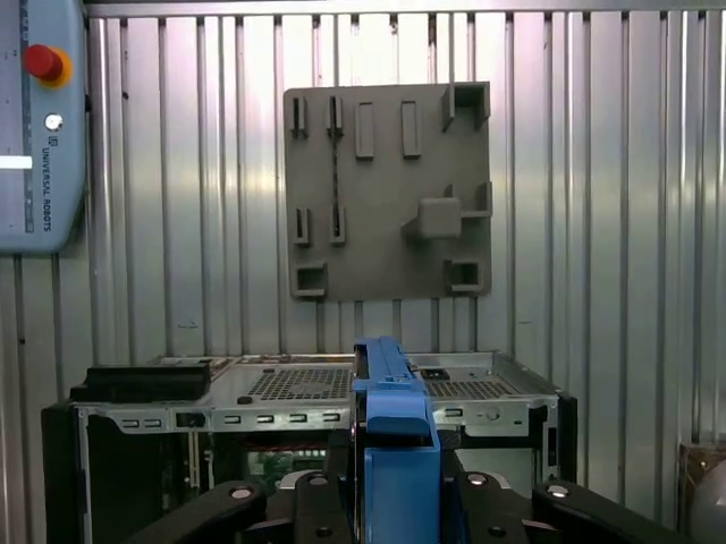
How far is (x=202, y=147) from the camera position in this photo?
0.469 m

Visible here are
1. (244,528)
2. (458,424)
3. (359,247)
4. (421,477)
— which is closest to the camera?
(244,528)

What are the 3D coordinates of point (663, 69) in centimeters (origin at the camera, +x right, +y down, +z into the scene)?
(31.5, -21.6, 46.3)

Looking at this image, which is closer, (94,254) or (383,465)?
(383,465)

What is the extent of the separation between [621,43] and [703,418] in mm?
406

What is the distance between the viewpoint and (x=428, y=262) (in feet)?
1.517

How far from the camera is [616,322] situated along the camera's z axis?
471 mm

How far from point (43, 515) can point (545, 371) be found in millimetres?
560

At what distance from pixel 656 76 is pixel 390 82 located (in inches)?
10.88

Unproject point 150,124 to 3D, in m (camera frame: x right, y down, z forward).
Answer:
(-0.219, -0.160, 0.467)

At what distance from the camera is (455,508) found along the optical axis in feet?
0.361

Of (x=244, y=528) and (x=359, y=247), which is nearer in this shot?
(x=244, y=528)

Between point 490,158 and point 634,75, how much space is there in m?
0.173

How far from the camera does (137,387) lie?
0.322 m

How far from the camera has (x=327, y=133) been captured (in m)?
0.453

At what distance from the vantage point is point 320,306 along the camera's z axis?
1.548ft

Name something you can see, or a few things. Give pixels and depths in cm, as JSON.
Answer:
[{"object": "teach pendant", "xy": [41, 125], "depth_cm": 42.7}]

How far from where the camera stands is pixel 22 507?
0.481m
